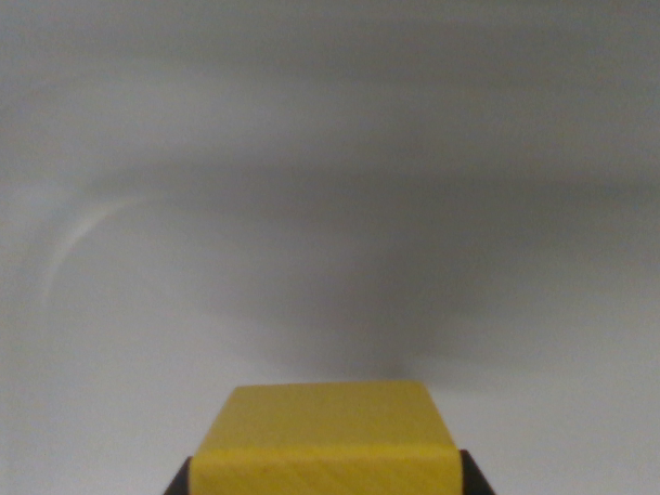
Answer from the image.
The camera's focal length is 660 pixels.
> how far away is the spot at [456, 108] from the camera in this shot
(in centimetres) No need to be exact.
19 centimeters
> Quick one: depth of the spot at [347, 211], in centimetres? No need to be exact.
20 centimeters
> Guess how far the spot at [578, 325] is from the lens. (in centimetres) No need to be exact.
20 centimeters
